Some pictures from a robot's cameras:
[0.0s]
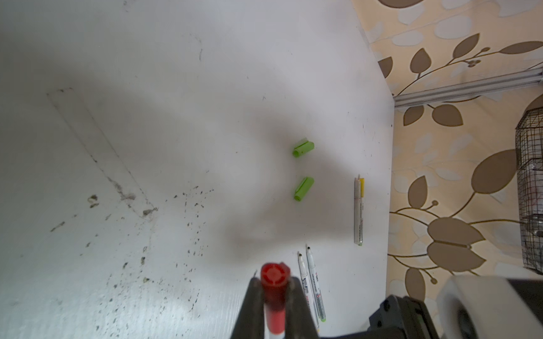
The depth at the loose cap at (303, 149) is 28 cm.
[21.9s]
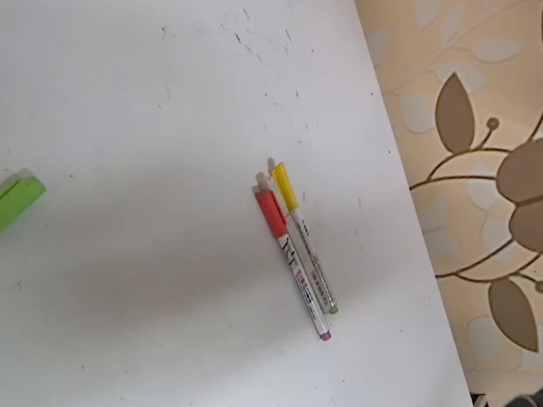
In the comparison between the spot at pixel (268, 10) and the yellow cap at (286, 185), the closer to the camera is the yellow cap at (286, 185).
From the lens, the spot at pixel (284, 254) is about 45 cm away.
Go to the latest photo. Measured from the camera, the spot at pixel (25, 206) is 27 cm away.
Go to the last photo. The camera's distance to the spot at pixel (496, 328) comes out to 72 cm.
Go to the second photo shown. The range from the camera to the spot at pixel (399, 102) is 78 cm.
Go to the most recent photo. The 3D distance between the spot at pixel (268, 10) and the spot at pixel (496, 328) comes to 53 cm.
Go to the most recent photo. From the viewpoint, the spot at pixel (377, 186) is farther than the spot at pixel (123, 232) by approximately 31 cm.
